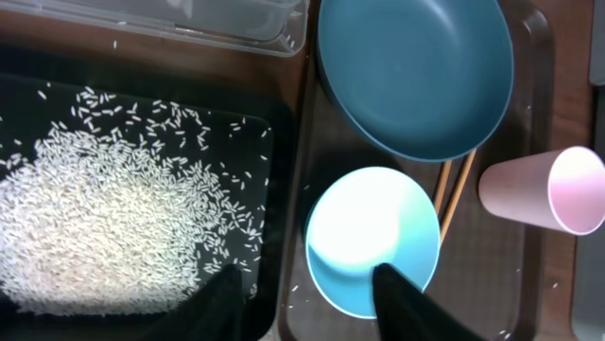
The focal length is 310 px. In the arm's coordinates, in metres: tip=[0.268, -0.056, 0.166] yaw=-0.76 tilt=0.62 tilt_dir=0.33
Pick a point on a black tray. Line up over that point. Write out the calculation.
Black tray: at (30, 67)
Where the gripper would land: (239, 226)
Gap right in the image ≈ -0.154 m
Gap up in the image ≈ 0.117 m
Image right, in the arm's axes = (cos(yaw), sin(yaw)) = (cos(-0.76), sin(-0.76)) = (0.725, -0.689)
Image up, in the arm's axes = (-sin(yaw), cos(yaw)) = (0.689, 0.725)
Move = gap right · image right + gap up · image up = -0.154 · (0.725, -0.689) + 0.117 · (0.689, 0.725) = (-0.031, 0.191) m
New position = tip + move = (0.268, -0.056) + (-0.031, 0.191) = (0.237, 0.135) m
Length of the move = √((-0.031)² + 0.191²) = 0.193 m
Lined up before moving (within 0.02 m)? 0.193 ≥ 0.02, so no
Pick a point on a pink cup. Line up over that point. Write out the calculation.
Pink cup: at (543, 188)
Where the gripper would land: (239, 226)
Gap right in the image ≈ 0.241 m
Gap up in the image ≈ 0.034 m
Image right, in the arm's axes = (cos(yaw), sin(yaw)) = (cos(-0.76), sin(-0.76)) = (0.725, -0.689)
Image up, in the arm's axes = (-sin(yaw), cos(yaw)) = (0.689, 0.725)
Move = gap right · image right + gap up · image up = 0.241 · (0.725, -0.689) + 0.034 · (0.689, 0.725) = (0.198, -0.141) m
New position = tip + move = (0.268, -0.056) + (0.198, -0.141) = (0.466, -0.197) m
Length of the move = √(0.198² + (-0.141)²) = 0.243 m
Lined up before moving (within 0.02 m)? 0.243 ≥ 0.02, so no
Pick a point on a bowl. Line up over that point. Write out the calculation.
Bowl: at (417, 70)
Where the gripper would land: (239, 226)
Gap right in the image ≈ 0.178 m
Gap up in the image ≈ 0.158 m
Image right, in the arm's axes = (cos(yaw), sin(yaw)) = (cos(-0.76), sin(-0.76)) = (0.725, -0.689)
Image up, in the arm's axes = (-sin(yaw), cos(yaw)) = (0.689, 0.725)
Move = gap right · image right + gap up · image up = 0.178 · (0.725, -0.689) + 0.158 · (0.689, 0.725) = (0.238, -0.008) m
New position = tip + move = (0.268, -0.056) + (0.238, -0.008) = (0.506, -0.064) m
Length of the move = √(0.238² + (-0.008)²) = 0.238 m
Lined up before moving (within 0.02 m)? 0.238 ≥ 0.02, so no
